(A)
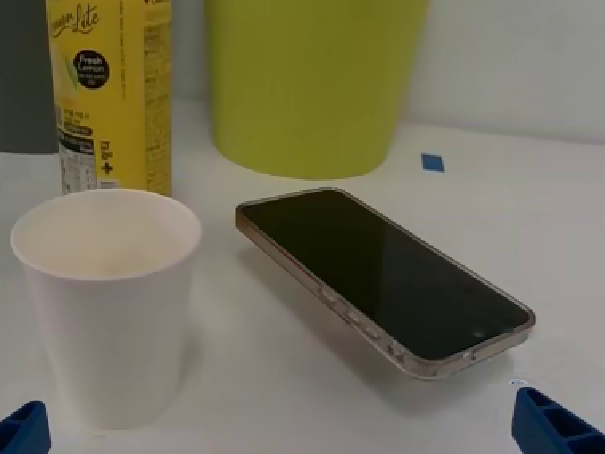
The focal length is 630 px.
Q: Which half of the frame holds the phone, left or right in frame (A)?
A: Right
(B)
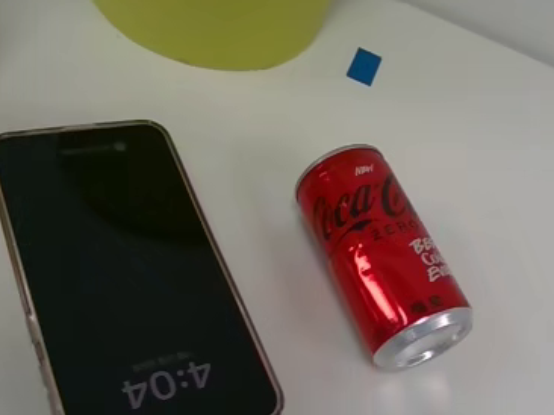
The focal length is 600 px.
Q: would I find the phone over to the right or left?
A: Left
